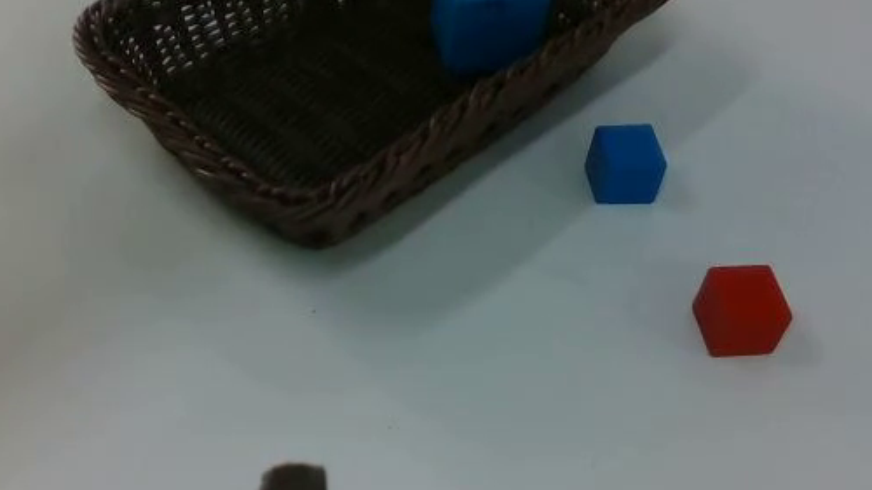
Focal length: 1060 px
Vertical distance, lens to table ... 15.3 inches
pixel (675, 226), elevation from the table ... 0.0 inches
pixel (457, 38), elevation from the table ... 1.6 inches
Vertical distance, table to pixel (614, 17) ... 2.6 inches
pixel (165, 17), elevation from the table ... 2.1 inches
